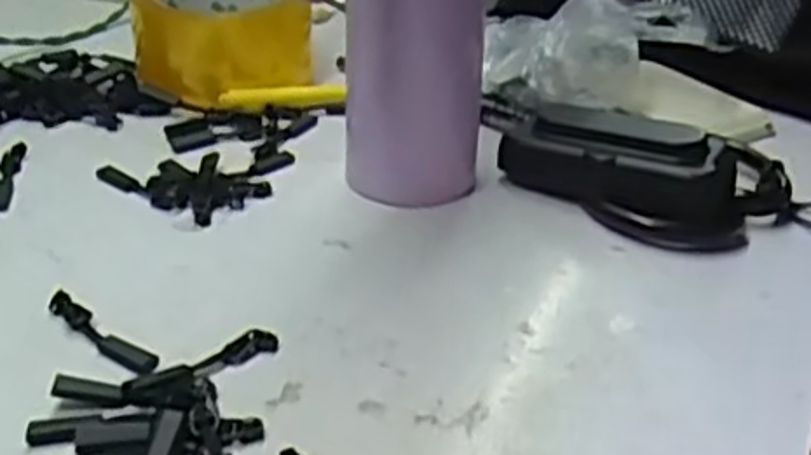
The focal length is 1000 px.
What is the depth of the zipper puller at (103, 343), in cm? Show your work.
Edges: (50, 300), (152, 371)
Physical size ≈ 4.6 cm
Apparent size = sqrt((152 - 50)^2 + (371 - 300)^2) = 124 px
Distance = focal length * physical size / apparent size = 1000 * 4.6 / 124 = 37.1 cm
